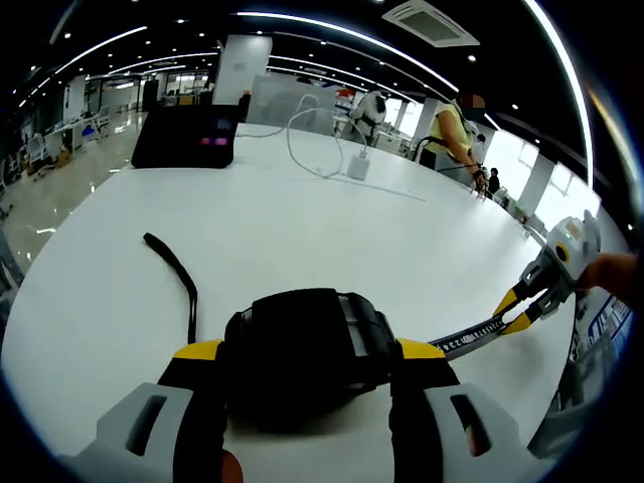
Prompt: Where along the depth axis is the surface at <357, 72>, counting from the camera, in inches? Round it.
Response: 185 inches

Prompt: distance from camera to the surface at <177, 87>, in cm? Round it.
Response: 334 centimeters

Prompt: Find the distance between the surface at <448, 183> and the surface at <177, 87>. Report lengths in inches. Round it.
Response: 237 inches

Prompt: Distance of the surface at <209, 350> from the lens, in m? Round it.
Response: 0.08 meters

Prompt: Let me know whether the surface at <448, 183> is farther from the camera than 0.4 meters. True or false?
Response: True

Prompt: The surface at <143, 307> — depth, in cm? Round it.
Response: 13 centimeters

